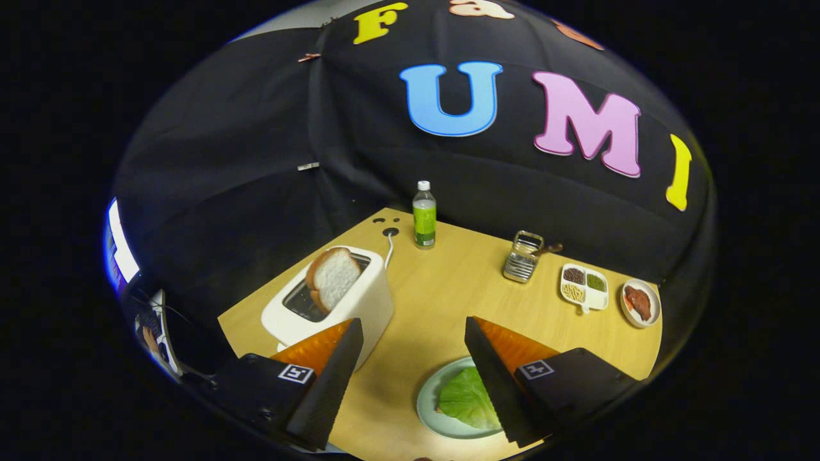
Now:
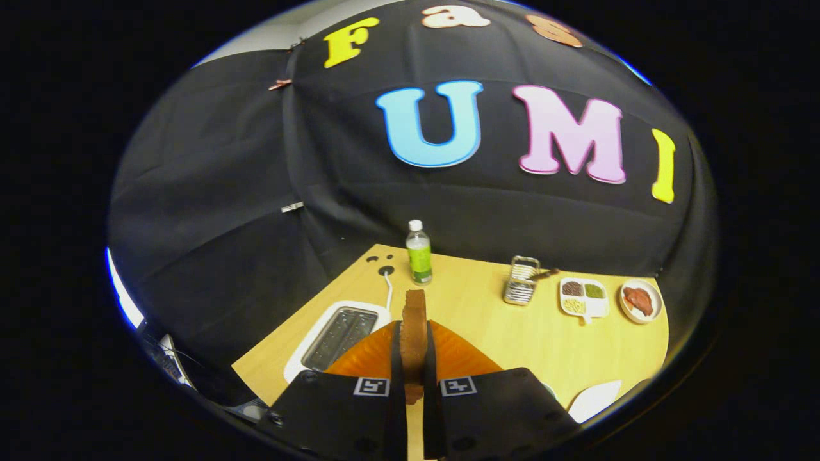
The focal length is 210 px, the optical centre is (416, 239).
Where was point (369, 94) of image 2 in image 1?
[394, 68]
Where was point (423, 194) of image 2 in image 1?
[435, 162]
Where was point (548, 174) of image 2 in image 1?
[562, 155]
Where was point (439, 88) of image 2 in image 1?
[461, 67]
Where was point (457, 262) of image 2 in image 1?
[461, 232]
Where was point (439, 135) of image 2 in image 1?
[457, 107]
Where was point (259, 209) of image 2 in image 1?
[276, 165]
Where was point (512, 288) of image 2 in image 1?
[512, 262]
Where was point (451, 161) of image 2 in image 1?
[466, 131]
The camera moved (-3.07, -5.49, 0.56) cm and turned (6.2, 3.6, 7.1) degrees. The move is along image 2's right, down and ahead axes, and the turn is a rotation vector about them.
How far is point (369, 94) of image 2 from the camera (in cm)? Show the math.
In image 1: (394, 68)
Lens distortion: too large to triangulate
Depth ≈ 53.6 cm
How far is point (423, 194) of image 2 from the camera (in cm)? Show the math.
In image 1: (435, 162)
Lens distortion: too large to triangulate
Depth ≈ 68.7 cm
